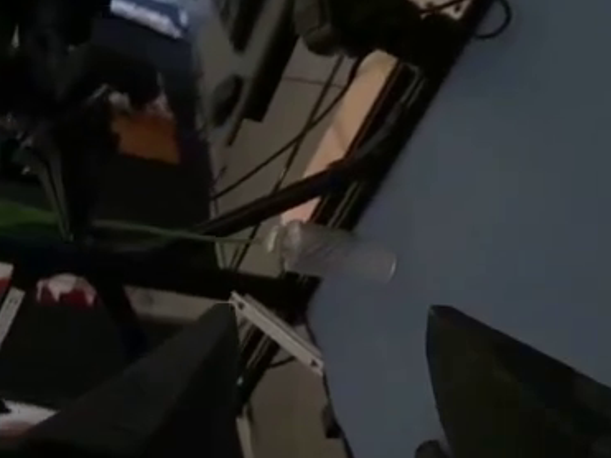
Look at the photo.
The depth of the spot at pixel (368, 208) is 64 centimetres.
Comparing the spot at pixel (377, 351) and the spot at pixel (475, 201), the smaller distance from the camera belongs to the spot at pixel (475, 201).
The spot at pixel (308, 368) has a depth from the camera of 68 centimetres.
